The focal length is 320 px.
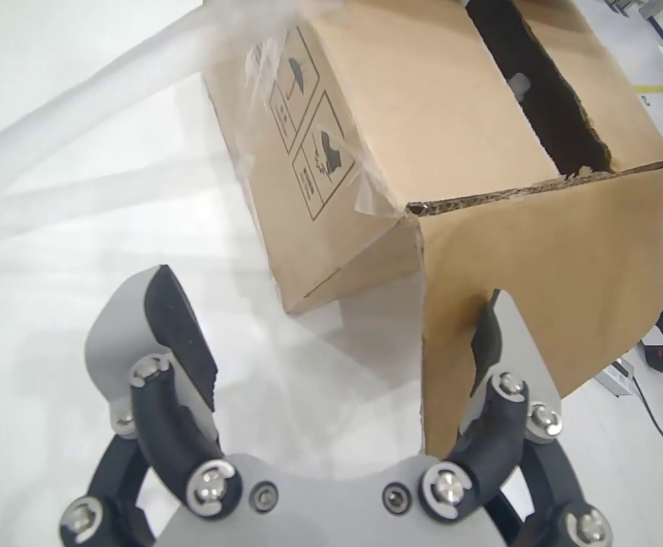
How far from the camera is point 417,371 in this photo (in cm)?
26.4

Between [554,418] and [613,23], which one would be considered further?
[613,23]

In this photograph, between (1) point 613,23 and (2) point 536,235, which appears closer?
(2) point 536,235

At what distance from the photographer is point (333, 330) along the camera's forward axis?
0.816 feet

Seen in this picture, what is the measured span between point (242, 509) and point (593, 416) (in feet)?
5.044

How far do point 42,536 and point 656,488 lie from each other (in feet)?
6.326

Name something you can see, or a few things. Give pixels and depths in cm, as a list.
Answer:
- box (427,91): 12.9 cm

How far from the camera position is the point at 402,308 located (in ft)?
0.902

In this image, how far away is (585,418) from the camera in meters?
1.105

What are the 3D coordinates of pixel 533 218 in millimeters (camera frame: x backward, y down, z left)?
(-128, -23, -83)

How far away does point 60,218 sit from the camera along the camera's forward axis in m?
0.206

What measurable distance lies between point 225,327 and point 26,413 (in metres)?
0.122

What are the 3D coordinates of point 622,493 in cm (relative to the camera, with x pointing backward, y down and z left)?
(-106.3, 81.0, -107.2)

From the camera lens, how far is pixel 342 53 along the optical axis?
0.383ft

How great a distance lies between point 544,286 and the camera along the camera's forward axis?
5.35 inches

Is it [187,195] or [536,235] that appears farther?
[187,195]

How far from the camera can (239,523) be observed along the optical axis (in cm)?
5.4

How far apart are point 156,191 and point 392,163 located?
0.200 meters
